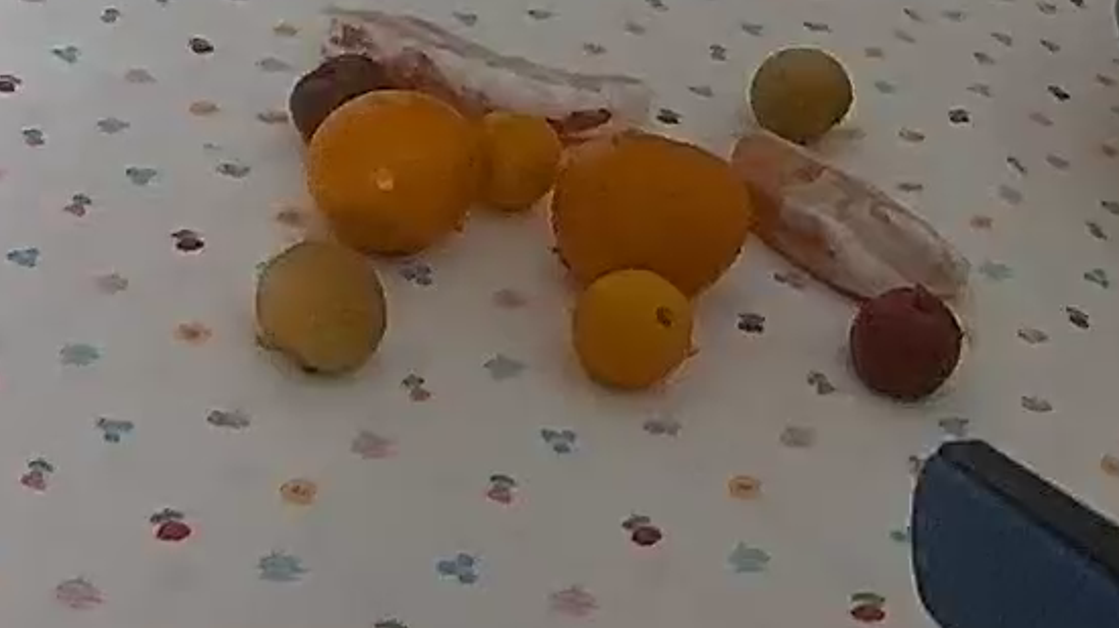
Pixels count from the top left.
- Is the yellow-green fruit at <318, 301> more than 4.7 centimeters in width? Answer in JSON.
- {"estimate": false}
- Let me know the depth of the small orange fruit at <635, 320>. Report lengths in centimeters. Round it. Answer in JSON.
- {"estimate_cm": 31}
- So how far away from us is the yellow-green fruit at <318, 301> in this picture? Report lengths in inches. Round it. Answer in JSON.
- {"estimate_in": 12}
